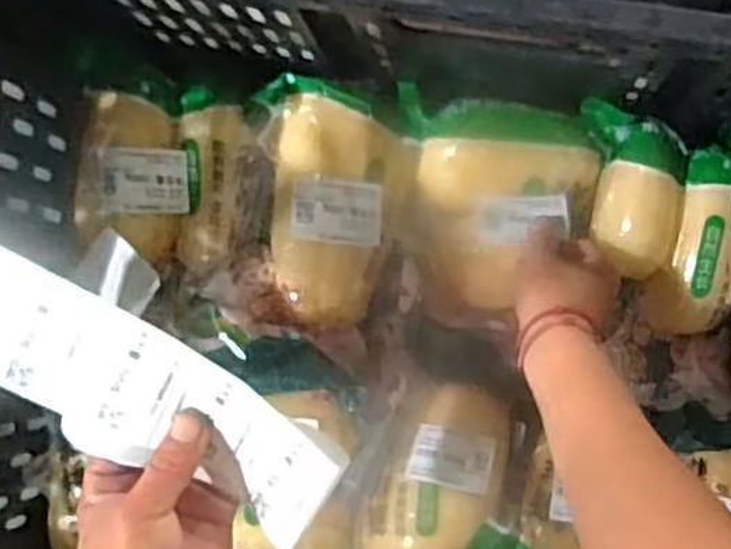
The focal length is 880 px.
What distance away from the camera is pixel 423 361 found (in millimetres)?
612

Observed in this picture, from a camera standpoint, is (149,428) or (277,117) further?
(277,117)

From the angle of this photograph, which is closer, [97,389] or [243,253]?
[97,389]

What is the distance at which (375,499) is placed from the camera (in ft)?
1.962

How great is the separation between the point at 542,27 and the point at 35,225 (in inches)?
13.23

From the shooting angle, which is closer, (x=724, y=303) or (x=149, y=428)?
(x=149, y=428)

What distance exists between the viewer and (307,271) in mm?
591

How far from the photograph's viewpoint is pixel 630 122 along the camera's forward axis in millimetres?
576

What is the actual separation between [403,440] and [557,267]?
0.536ft

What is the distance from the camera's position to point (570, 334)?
473mm

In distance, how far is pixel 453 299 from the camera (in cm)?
61.4

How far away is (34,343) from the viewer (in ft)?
1.381

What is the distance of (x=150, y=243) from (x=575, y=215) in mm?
285

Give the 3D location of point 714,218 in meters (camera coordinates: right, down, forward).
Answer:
(0.228, -0.038, 0.555)

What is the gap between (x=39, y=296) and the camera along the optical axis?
1.365 feet

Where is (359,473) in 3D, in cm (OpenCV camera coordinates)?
(-0.3, 13.7, 60.4)

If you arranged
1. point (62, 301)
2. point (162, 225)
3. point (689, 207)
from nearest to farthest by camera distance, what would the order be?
point (62, 301) < point (689, 207) < point (162, 225)

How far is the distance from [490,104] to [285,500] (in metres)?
0.311

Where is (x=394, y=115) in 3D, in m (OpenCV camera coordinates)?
(0.023, -0.105, 0.622)

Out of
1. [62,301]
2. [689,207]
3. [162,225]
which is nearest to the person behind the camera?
[62,301]

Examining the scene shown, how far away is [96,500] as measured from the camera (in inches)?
16.91

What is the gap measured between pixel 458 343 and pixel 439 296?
35 millimetres

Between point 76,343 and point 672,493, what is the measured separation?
278mm
